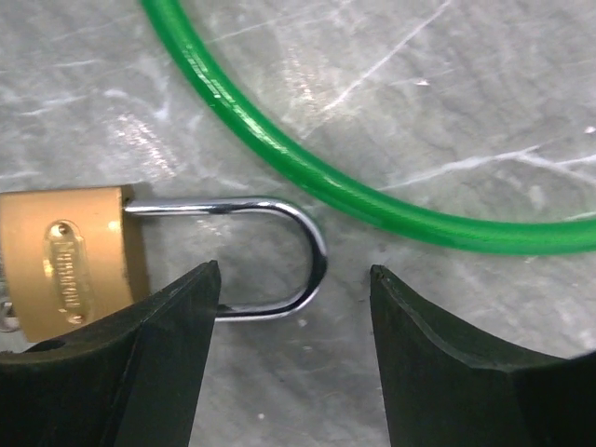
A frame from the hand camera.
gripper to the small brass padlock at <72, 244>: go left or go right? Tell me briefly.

The small brass padlock at <72, 244>? left.

